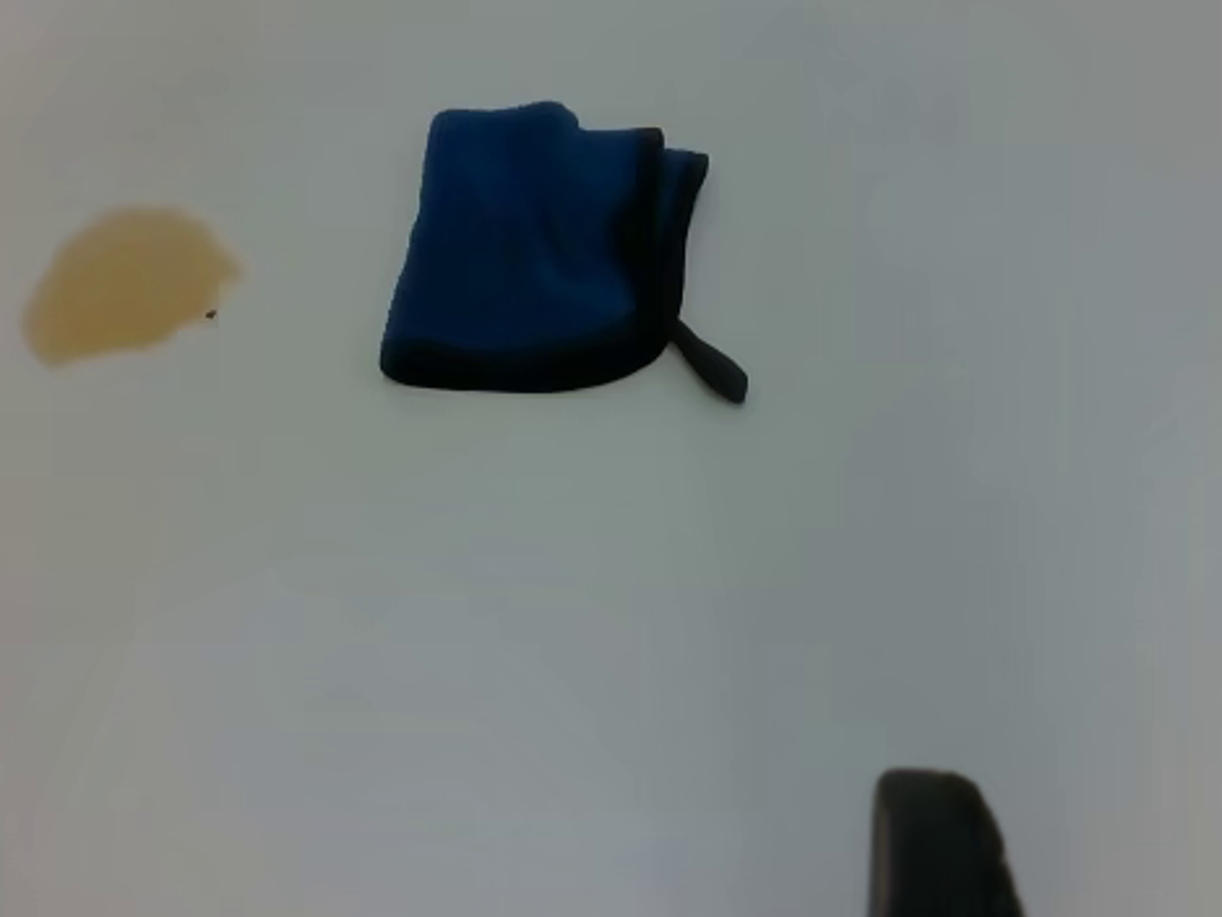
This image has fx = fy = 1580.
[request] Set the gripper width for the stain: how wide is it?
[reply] 0.079 m
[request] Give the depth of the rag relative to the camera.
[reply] 0.588 m
